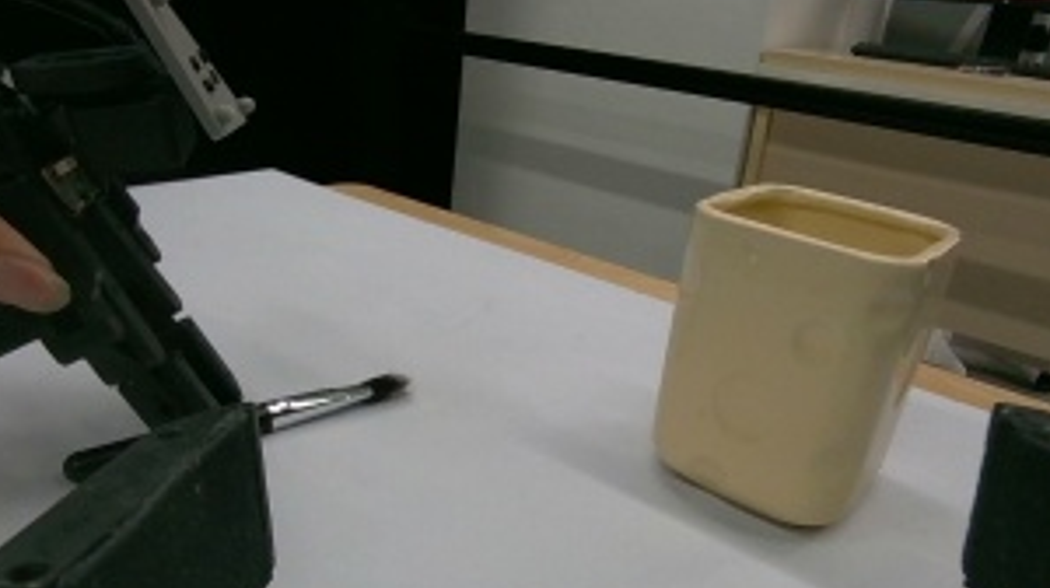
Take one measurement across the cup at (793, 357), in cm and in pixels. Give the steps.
Real size ~ 13.1 cm
Opposite edges: (756, 508), (834, 196)
Size in pixels = sqrt((834 - 756)**2 + (508 - 196)**2) = 322 px
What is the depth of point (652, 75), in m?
1.211
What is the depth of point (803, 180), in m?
1.431
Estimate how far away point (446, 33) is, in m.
1.463
